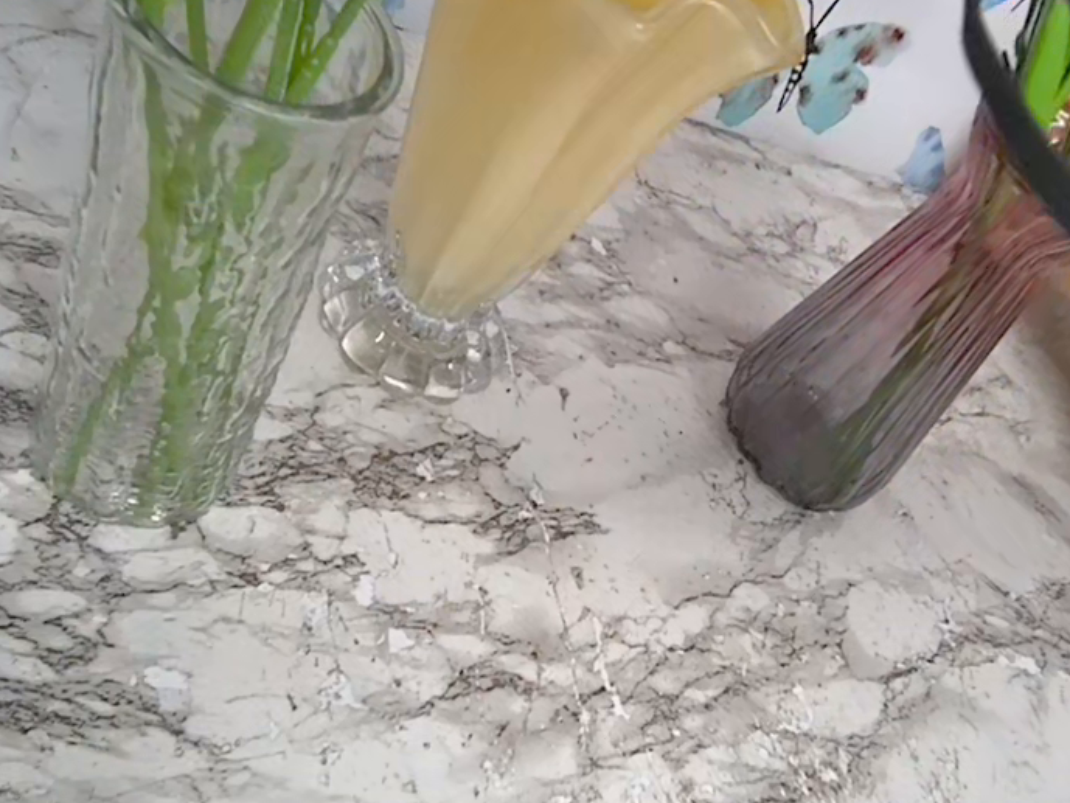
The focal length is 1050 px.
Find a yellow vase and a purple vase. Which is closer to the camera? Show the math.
Yellow vase: pixel (575, 44), depth: about 32.5 cm
Purple vase: pixel (854, 373), depth: about 49.4 cm
Compare the depths: 32.5 < 49.4
Answer: yellow vase
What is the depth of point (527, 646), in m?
0.434
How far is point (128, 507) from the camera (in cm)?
37.2
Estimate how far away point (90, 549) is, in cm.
37.1
